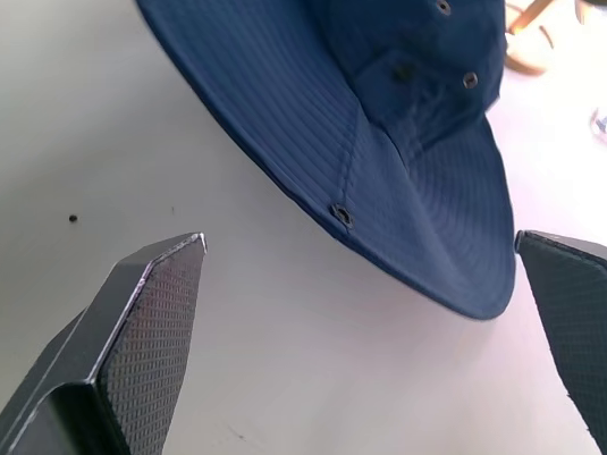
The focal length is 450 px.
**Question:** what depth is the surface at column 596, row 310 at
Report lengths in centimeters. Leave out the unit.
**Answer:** 7.6

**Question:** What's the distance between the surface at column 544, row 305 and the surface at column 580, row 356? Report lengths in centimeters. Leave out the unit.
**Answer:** 1.5

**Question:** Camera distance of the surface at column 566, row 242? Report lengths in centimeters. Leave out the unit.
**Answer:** 8.9

